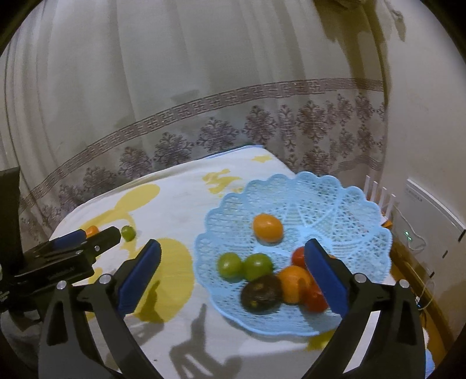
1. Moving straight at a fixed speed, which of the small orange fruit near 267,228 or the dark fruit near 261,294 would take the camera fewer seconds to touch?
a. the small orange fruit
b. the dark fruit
b. the dark fruit
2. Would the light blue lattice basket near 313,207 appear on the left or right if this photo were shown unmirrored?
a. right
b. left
a. right
